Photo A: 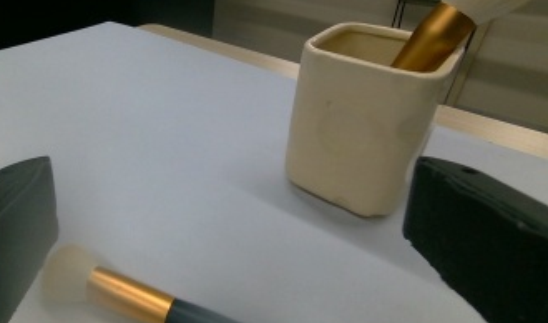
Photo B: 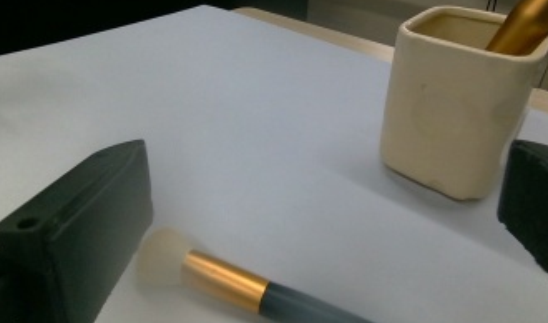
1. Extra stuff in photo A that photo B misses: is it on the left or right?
right
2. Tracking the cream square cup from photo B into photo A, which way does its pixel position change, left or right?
left
